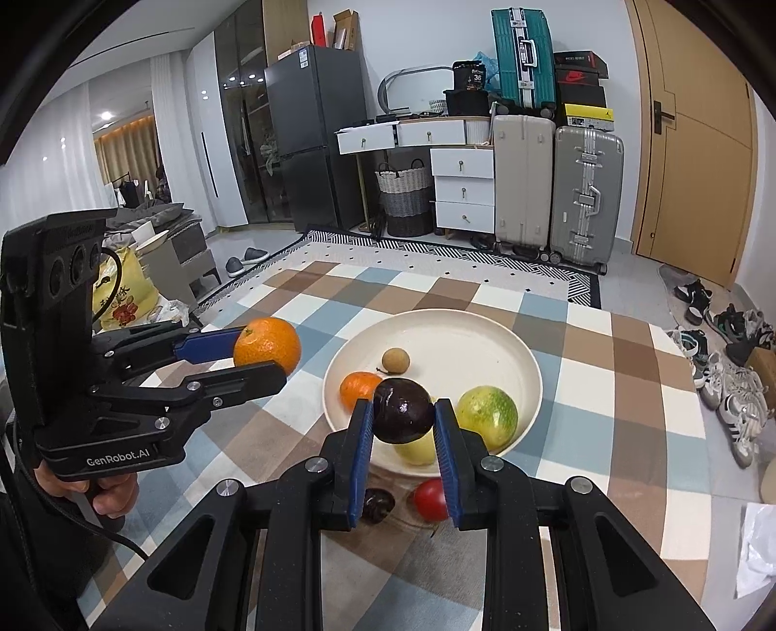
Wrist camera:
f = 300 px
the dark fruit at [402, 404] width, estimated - 2 cm
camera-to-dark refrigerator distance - 140 cm
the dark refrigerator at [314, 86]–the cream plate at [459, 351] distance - 210 cm
